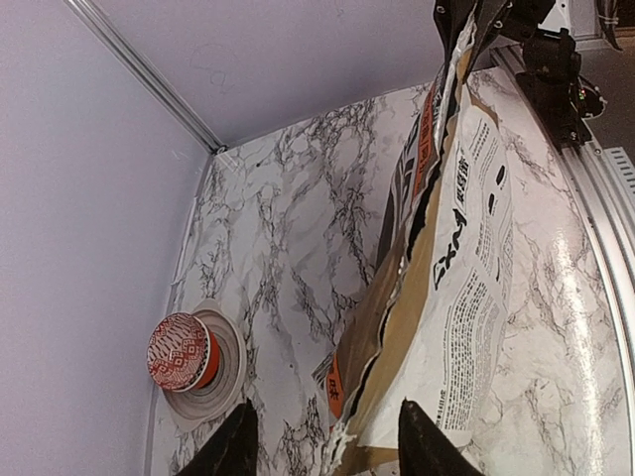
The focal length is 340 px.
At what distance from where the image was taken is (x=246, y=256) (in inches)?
22.81

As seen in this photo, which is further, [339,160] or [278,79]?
[278,79]

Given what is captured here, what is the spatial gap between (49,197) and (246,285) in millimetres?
383

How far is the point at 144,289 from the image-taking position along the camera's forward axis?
591 millimetres

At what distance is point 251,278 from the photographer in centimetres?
55.0

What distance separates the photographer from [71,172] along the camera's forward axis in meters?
0.475

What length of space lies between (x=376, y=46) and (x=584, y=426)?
0.725 metres

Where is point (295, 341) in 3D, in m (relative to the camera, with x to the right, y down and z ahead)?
(-0.040, 0.136, 0.459)

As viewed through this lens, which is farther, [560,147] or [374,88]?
[374,88]

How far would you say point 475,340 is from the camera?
6.87 inches

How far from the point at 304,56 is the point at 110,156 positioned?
17.69 inches

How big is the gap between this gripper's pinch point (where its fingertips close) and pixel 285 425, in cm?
36.6

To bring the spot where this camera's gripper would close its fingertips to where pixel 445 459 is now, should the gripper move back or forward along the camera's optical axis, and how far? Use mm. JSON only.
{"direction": "back", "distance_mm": 33}

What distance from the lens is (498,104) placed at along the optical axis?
49.9cm

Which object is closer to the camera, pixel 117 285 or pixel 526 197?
pixel 526 197

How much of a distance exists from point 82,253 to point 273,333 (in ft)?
1.192

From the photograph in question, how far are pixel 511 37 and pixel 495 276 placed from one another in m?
0.171

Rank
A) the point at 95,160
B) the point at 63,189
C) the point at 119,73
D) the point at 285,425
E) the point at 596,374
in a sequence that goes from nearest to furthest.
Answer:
the point at 596,374
the point at 285,425
the point at 63,189
the point at 95,160
the point at 119,73

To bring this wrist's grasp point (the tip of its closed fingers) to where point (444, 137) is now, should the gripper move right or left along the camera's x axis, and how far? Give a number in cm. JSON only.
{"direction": "right", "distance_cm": 4.4}

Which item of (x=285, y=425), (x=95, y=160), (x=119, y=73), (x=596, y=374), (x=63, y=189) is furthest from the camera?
(x=119, y=73)

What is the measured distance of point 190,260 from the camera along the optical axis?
646 mm

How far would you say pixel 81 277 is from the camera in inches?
18.51

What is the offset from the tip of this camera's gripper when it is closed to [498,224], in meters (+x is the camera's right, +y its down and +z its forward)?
(0.131, -0.069, 0.137)

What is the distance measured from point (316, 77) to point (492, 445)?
29.01 inches

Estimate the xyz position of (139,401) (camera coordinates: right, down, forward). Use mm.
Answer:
(-343, 291, 513)

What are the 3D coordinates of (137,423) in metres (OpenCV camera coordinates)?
(-0.344, 0.331, 0.493)

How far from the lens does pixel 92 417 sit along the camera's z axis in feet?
1.374
